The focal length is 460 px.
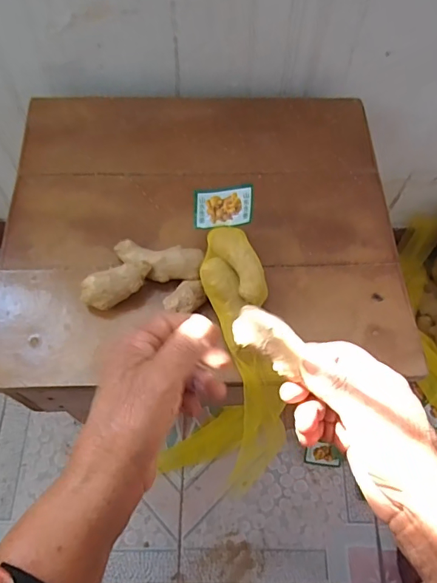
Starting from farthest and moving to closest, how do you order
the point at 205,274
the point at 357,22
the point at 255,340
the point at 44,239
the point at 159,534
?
the point at 159,534 → the point at 357,22 → the point at 44,239 → the point at 205,274 → the point at 255,340

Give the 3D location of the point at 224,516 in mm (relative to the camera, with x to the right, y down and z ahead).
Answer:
(10, 347, 712)

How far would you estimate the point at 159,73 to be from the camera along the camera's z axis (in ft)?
1.845

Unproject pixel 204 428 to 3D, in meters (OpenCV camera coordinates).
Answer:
(-0.023, 0.228, 0.769)

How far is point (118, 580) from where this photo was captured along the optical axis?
67.2 cm

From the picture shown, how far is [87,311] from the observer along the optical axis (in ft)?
1.409

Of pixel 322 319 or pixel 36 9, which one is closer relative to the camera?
pixel 322 319

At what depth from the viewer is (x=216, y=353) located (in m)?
0.328

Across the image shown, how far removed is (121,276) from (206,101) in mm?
274

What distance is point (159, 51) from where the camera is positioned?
537 millimetres

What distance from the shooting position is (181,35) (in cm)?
51.9

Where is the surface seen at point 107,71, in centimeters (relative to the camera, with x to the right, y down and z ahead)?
(-13.4, -26.6, 55.7)

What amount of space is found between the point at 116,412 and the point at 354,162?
39.0 cm

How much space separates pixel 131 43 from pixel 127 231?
0.230 m

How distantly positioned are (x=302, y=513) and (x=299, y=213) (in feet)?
1.587

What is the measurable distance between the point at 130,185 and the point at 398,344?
313 millimetres

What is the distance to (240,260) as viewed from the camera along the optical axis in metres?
0.401

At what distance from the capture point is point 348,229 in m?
0.475

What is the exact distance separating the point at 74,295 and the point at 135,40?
306mm

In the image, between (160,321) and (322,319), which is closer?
(160,321)

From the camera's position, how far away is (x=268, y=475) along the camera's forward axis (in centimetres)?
73.6

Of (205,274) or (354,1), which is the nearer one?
(205,274)

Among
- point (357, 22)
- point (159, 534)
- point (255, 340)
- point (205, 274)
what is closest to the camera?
point (255, 340)
